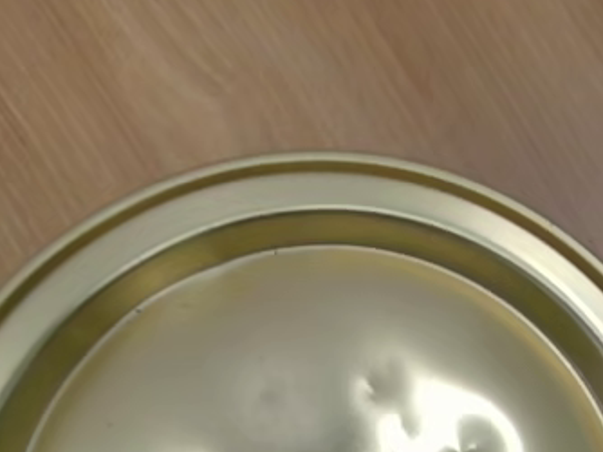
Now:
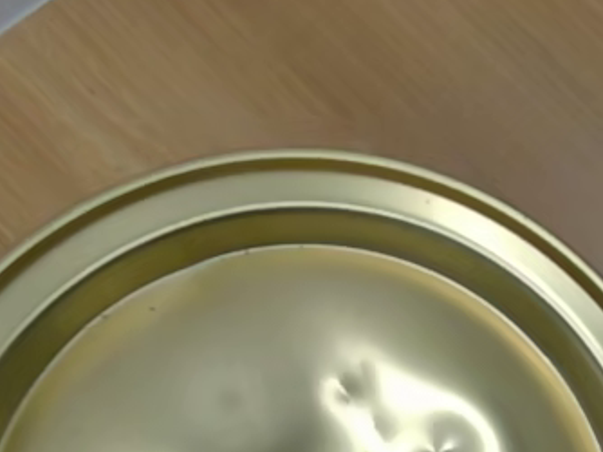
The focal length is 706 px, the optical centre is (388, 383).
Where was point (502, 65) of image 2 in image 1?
[596, 77]
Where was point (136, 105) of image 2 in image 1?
[200, 24]
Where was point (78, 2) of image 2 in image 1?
out of view
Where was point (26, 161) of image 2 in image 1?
[66, 56]
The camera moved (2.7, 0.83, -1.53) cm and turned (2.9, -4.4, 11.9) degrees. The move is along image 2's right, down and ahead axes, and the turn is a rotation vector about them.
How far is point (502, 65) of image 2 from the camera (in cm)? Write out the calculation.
Same point in image 1: (596, 77)
Lens distortion: small
With the camera's turn undone = (596, 77) rotated by (-2.9, 4.4, -11.9) degrees = (586, 71)
Parallax in x = 586 - 502 = 84 px
Pixels from centre = 586 - 388 = 198 px
Depth = (focal length * move right - pixels from centre * move ahead) / parallax = (706 * 2.7 - 198 * (-1.53)) / 84 = (1906.2 - (-302.94)) / 84 = 2209.14 / 84 = 26.3 cm
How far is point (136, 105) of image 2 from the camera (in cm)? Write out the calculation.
Same point in image 1: (200, 24)
Lens distortion: small
With the camera's turn undone = (200, 24) rotated by (-2.9, 4.4, -11.9) degrees = (197, 113)
Parallax in x = 197 - 136 = 61 px
Pixels from centre = 197 - 388 = -191 px
Depth = (focal length * move right - pixels from centre * move ahead) / parallax = (706 * 2.7 - (-191) * (-1.53)) / 61 = (1906.2 - 292.23) / 61 = 1613.97 / 61 = 26.5 cm
